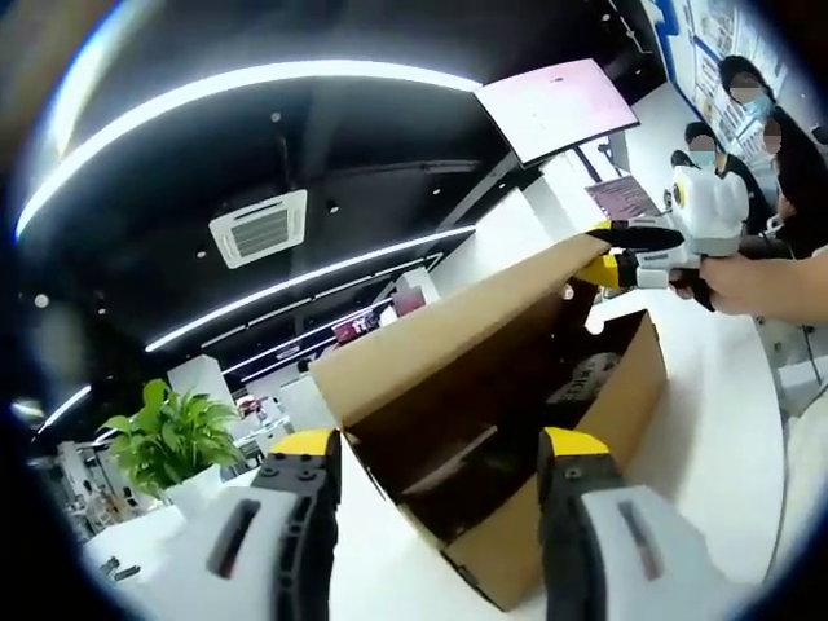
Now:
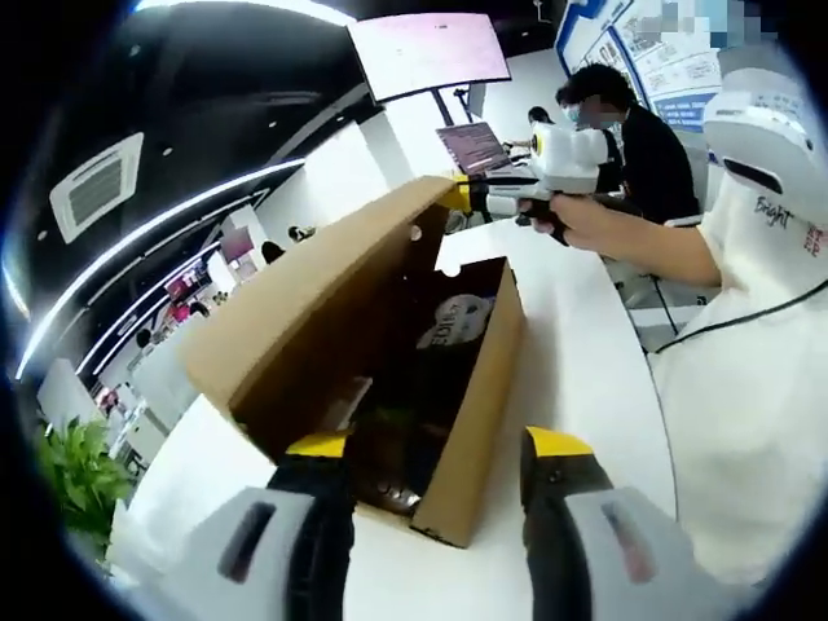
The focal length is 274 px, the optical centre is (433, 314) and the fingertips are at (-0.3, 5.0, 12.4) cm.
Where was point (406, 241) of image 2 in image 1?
[558, 300]
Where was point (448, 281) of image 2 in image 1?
[592, 339]
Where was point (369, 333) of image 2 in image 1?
[505, 383]
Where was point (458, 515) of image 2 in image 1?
[506, 574]
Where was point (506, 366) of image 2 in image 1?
[633, 424]
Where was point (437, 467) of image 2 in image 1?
[500, 507]
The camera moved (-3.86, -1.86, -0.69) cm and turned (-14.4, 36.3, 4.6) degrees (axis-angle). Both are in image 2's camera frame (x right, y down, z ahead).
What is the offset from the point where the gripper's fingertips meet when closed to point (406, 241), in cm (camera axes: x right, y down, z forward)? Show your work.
In image 1: (558, 300)
Lens distortion: too large to triangulate
Depth ≈ 34.0 cm
Right of the camera ≈ -3.4 cm
Down from the camera ≈ -9.4 cm
From the fingertips = (right, down, depth) - fingertips = (-3.4, -9.4, 34.0) - (-0.3, 5.0, 12.4) = (-3.1, -14.4, 21.6) cm
Is that point where the fingertips would close? no
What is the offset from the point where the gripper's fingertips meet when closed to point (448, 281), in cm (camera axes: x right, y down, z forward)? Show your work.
In image 1: (592, 339)
Lens distortion: too large to triangulate
Depth ≈ 35.8 cm
Right of the camera = (x - centre x) * depth / focal length = (448 - 433) * 35.8 / 274 = 2.0 cm
Down from the camera = (y - centre y) * depth / focal length = (281 - 314) * 35.8 / 274 = -4.3 cm
From the fingertips = (right, down, depth) - fingertips = (2.0, -4.3, 35.8) - (-0.3, 5.0, 12.4) = (2.3, -9.3, 23.4) cm
Is that point where the fingertips would close? no
